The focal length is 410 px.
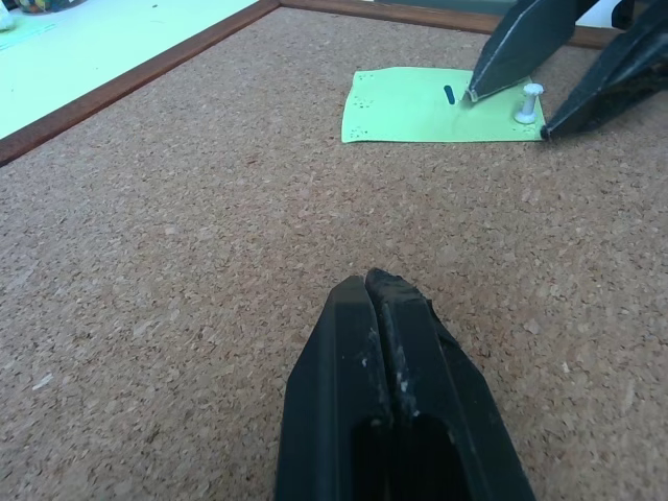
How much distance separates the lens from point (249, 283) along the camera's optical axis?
114mm

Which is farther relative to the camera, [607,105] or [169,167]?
[169,167]

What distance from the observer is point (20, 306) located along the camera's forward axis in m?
0.118

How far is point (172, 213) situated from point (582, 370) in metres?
0.125

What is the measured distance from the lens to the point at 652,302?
99 millimetres

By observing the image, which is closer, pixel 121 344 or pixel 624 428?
pixel 624 428

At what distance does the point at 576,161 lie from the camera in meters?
0.134

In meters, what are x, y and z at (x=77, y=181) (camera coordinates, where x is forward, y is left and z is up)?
(0.157, 0.100, 0.028)

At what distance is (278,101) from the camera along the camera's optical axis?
0.178 meters

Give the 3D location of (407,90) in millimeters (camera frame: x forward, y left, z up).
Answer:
(173, -31, 69)

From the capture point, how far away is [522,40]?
5.90 inches

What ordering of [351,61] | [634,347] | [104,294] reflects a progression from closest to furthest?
1. [634,347]
2. [104,294]
3. [351,61]

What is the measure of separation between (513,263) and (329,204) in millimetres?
57

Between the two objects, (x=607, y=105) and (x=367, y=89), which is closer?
(x=607, y=105)

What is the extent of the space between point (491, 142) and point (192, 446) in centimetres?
13.2

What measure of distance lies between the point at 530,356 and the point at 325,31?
204 millimetres

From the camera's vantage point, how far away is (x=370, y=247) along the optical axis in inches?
4.63

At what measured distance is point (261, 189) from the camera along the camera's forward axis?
0.458 ft

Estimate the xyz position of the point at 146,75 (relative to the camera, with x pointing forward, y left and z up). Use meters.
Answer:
(0.213, 0.100, 0.094)

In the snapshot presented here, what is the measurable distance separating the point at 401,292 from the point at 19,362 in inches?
4.00

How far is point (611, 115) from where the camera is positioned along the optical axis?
0.133 m

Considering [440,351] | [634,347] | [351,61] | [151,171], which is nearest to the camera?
[440,351]

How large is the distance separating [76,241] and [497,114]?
0.517ft
